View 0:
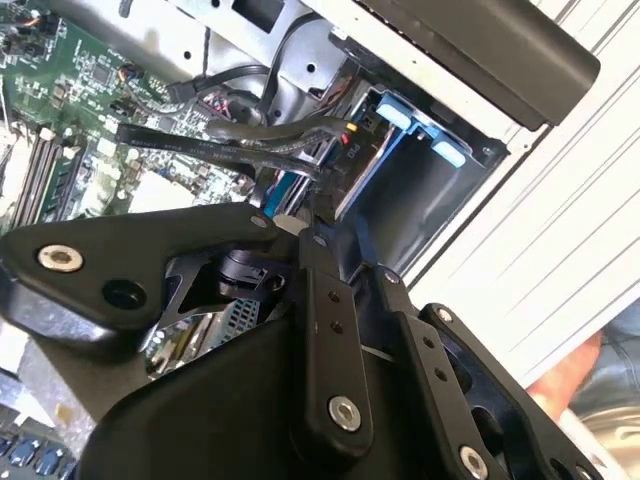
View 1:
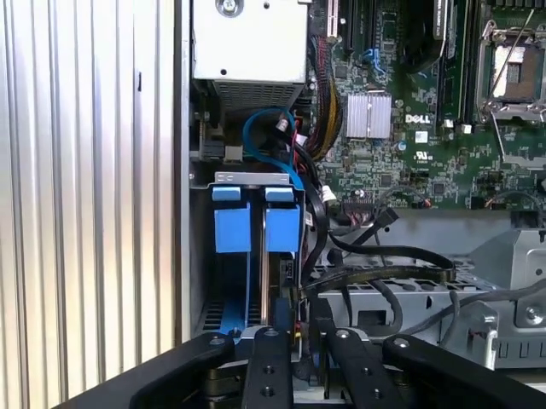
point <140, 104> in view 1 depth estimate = 13 in
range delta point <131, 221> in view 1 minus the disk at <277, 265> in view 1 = 5 in
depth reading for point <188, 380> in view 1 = 4 in
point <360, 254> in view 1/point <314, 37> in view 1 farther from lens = Point <360, 254> in view 1
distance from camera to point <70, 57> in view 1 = 13 in
